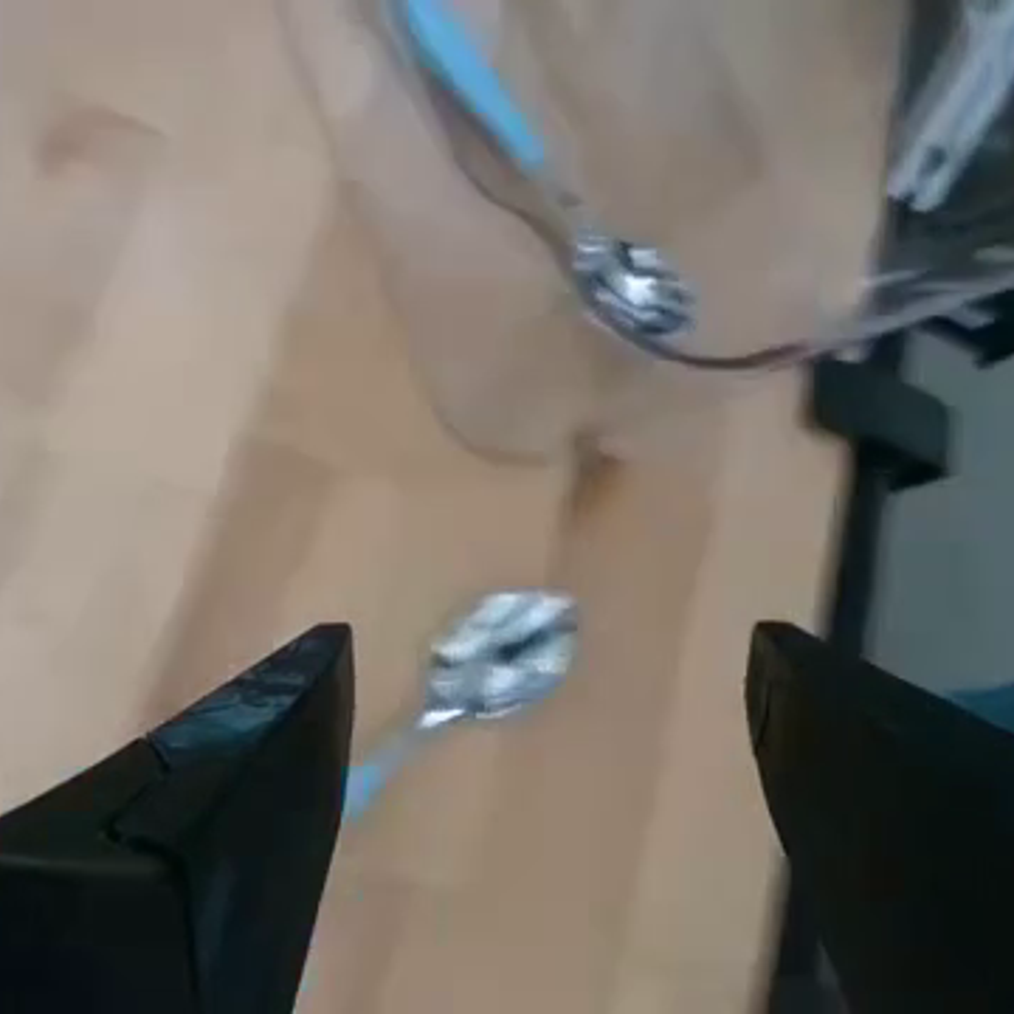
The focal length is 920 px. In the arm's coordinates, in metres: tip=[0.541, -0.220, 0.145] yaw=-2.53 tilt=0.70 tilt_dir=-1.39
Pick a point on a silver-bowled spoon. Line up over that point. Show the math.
Silver-bowled spoon: at (494, 652)
Spot straight below the gripper: (325, 727)
Offset right in the picture ~ 0.042 m
Offset up in the picture ~ 0.020 m
Picture right, in the arm's axes = (cos(yaw), sin(yaw)) = (cos(-2.53), sin(-2.53)) = (-0.819, -0.574)
Picture up, in the arm's axes = (-sin(yaw), cos(yaw)) = (0.574, -0.819)
Move = offset right * picture right + offset up * picture up = 0.042 * (-0.819, -0.574) + 0.020 * (0.574, -0.819) = (-0.023, -0.040) m
Target = tip + move = (0.541, -0.220) + (-0.023, -0.040) = (0.518, -0.260) m
Distance to move = sqrt((-0.023)**2 + (-0.040)**2) = 0.046 m
Lined up before moving (within 0.02 m)? 0.046 >= 0.02, so no
